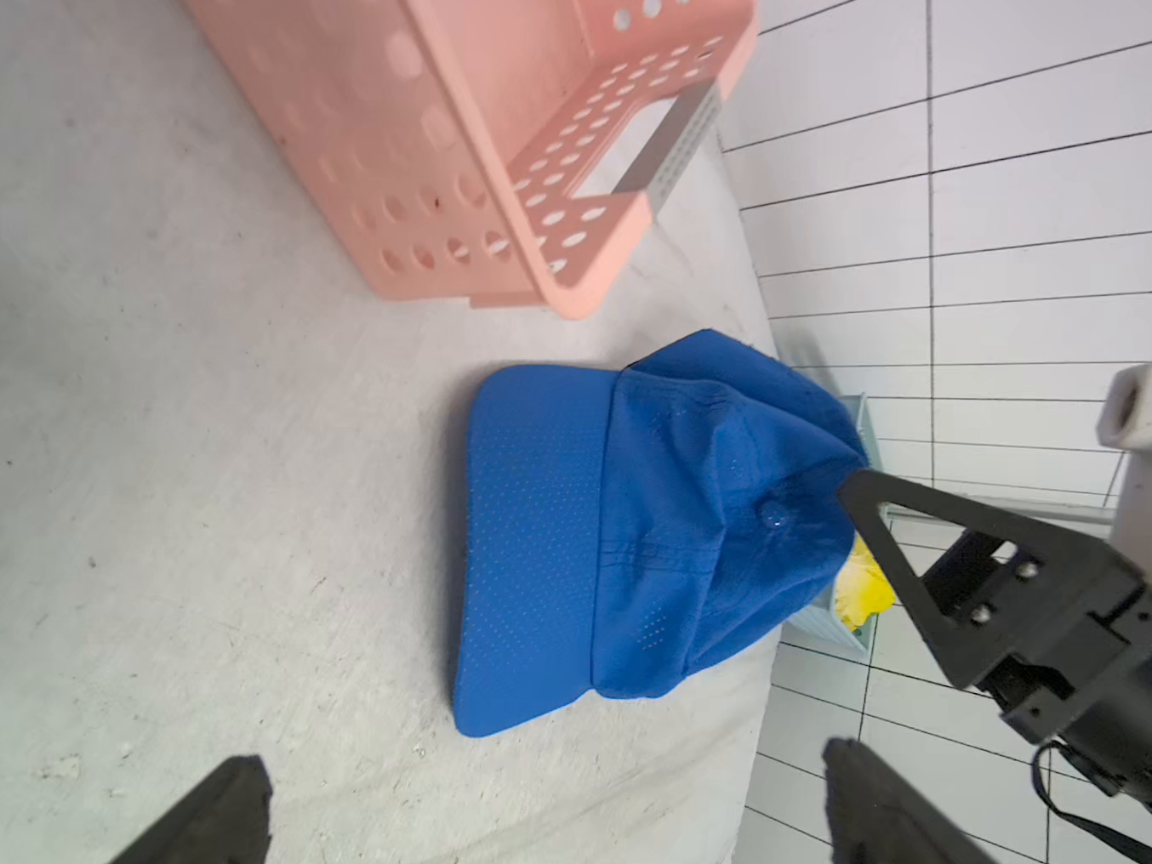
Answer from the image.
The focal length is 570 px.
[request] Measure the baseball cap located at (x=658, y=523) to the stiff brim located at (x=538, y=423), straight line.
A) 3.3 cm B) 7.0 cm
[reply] B)
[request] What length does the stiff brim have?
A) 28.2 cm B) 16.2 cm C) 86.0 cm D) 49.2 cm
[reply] B)
